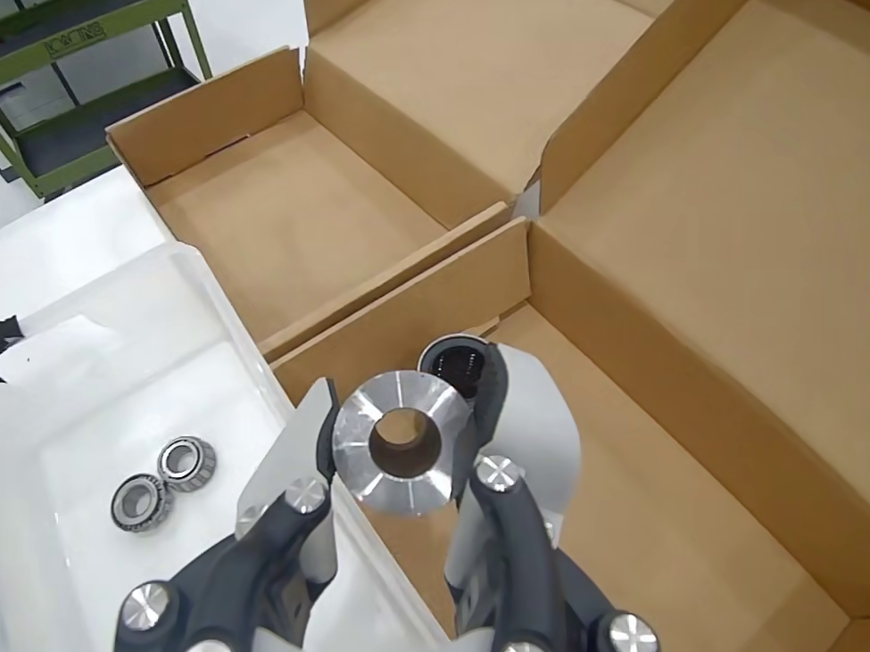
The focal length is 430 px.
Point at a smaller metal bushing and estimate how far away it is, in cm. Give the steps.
Location: (188, 462)
Endpoints: (169, 486), (204, 440)
Size in pixels = √((204 − 169)² + (486 − 440)²) = 58 px
Real size ≈ 3.7 cm
Depth = focal length × real size ÷ size in pixels = 430 × 3.7 ÷ 58 = 27.4 cm
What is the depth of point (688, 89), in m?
0.24
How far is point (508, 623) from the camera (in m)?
0.06
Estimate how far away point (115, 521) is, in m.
0.27
